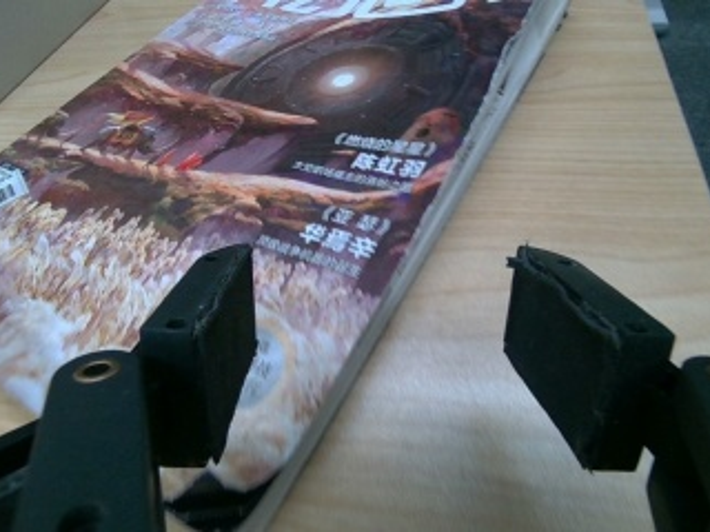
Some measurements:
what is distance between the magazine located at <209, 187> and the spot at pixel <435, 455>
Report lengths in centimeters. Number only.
11.5
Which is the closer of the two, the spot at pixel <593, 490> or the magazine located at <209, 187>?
spot at pixel <593, 490>
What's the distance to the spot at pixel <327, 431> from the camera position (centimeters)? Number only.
12.7
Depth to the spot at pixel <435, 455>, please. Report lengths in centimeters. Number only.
12.1
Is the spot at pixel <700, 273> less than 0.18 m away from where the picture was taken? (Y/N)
Y
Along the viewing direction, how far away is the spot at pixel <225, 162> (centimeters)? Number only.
17.6
